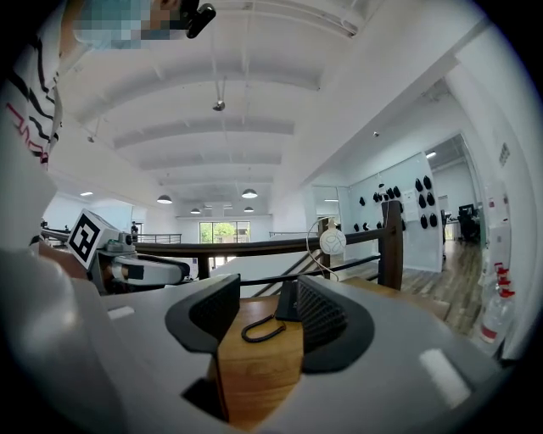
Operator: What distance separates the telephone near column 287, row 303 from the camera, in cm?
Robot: Approximately 46.5 centimetres
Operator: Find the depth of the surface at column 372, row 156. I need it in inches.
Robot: Approximately 110.6 inches
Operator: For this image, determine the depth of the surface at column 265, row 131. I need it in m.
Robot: Approximately 3.146 metres
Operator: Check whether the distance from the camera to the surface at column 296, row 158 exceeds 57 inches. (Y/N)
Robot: Y
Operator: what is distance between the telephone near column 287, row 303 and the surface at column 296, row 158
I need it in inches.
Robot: Approximately 135.7 inches
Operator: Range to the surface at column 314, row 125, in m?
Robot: Approximately 2.231 metres
